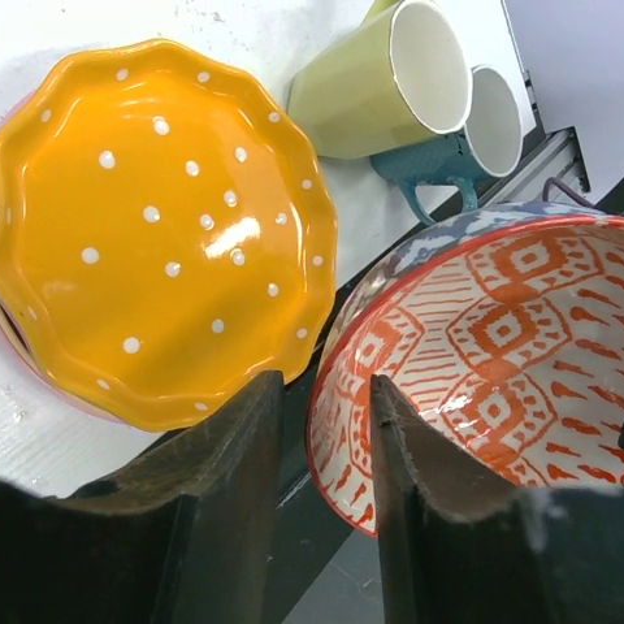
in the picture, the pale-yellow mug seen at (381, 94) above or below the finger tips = above
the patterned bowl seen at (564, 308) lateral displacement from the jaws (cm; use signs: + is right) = +7.1
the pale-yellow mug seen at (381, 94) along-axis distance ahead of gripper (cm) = 23.3
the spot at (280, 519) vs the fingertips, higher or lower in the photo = lower
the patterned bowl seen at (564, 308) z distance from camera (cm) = 17.0
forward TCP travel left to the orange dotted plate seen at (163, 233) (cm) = 13.5
